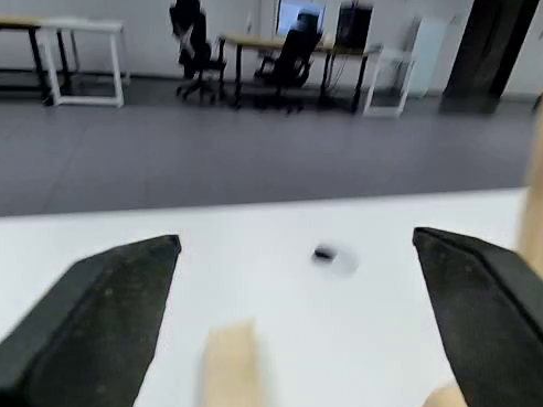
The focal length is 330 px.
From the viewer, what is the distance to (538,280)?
0.202 ft

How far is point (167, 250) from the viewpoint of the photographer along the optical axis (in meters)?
0.09

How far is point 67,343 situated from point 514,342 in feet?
0.24

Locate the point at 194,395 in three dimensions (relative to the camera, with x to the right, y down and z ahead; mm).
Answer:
(-52, 131, 218)

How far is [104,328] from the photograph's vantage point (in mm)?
62

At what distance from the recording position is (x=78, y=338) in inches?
2.15

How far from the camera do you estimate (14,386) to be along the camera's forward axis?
0.04m

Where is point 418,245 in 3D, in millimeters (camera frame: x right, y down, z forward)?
(42, 12, 95)

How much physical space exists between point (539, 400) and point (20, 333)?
0.267 ft

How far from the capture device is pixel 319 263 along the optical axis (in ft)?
1.16

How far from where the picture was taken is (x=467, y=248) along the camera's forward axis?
0.07 metres

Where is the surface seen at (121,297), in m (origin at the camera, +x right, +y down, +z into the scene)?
(-0.031, 0.019, 0.068)

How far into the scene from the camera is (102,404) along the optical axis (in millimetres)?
60

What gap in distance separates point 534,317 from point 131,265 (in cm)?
7.7

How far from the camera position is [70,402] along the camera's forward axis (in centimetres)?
5.1
